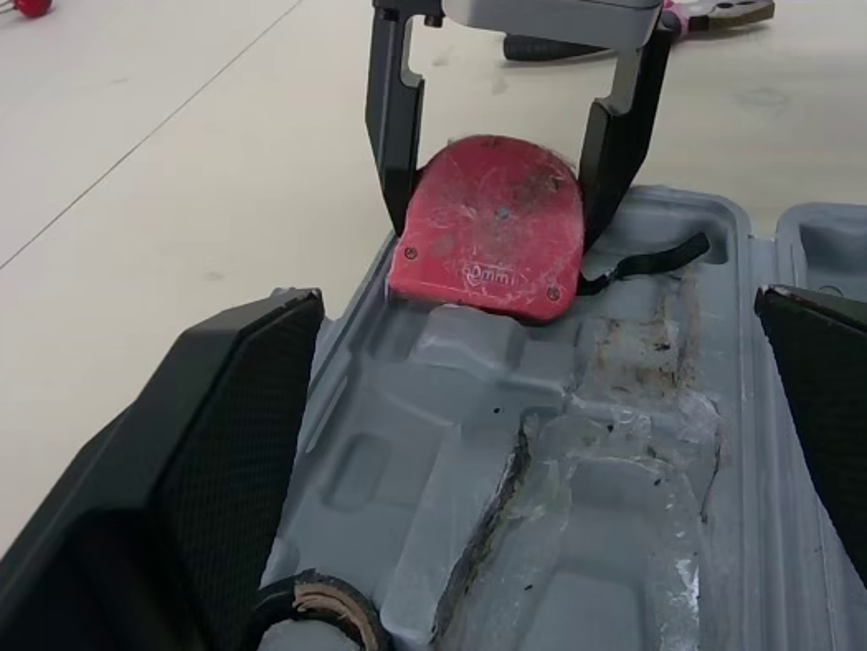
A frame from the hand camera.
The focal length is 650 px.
the red tape measure est. width: 2.2 inches.
